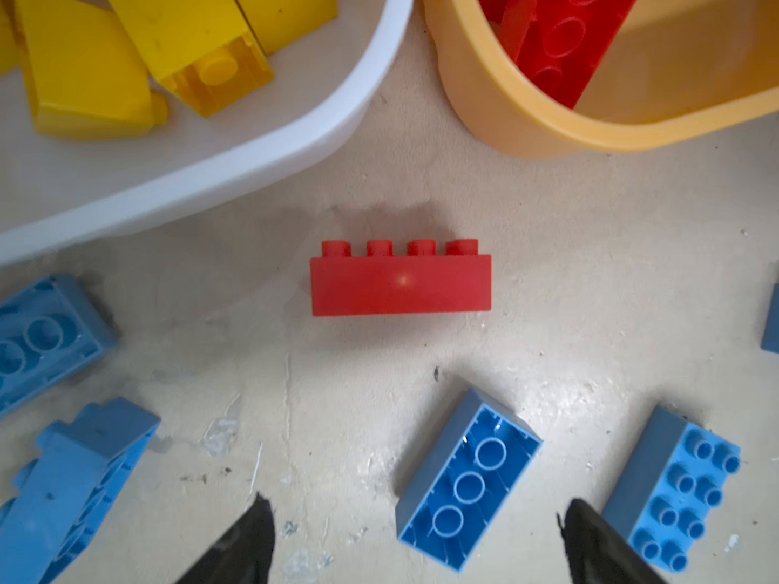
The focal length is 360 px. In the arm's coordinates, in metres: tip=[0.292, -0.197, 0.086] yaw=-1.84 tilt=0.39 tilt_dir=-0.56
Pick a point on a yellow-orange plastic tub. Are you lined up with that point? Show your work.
Yellow-orange plastic tub: pixel (710, 61)
Where the gripper would land: (405, 413)
Error right in the picture ≈ 0.130 m
Error up in the picture ≈ 0.143 m
Picture right, in the arm's axes = (cos(yaw), sin(yaw)) = (cos(-1.84), sin(-1.84)) = (-0.266, -0.964)
Picture up, in the arm's axes = (-sin(yaw), cos(yaw)) = (0.964, -0.266)
Move = error right × picture right + error up × picture up = 0.130 × (-0.266, -0.964) + 0.143 × (0.964, -0.266) = (0.103, -0.163) m
New position = tip + move = (0.292, -0.197) + (0.103, -0.163) = (0.395, -0.360) m
Length of the move = √(0.103² + (-0.163)²) = 0.193 m
Lined up (within 0.02 m)? 0.193 ≥ 0.02, so no
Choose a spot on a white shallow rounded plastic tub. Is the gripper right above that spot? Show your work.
White shallow rounded plastic tub: pixel (23, 194)
Where the gripper would land: (405, 413)
Error right in the picture ≈ -0.143 m
Error up in the picture ≈ 0.087 m
Picture right, in the arm's axes = (cos(yaw), sin(yaw)) = (cos(-1.84), sin(-1.84)) = (-0.266, -0.964)
Picture up, in the arm's axes = (-sin(yaw), cos(yaw)) = (0.964, -0.266)
Move = error right × picture right + error up × picture up = -0.143 × (-0.266, -0.964) + 0.087 × (0.964, -0.266) = (0.122, 0.115) m
New position = tip + move = (0.292, -0.197) + (0.122, 0.115) = (0.414, -0.082) m
Length of the move = √(0.122² + 0.115²) = 0.168 m
Lined up (within 0.02 m)? 0.168 ≥ 0.02, so no
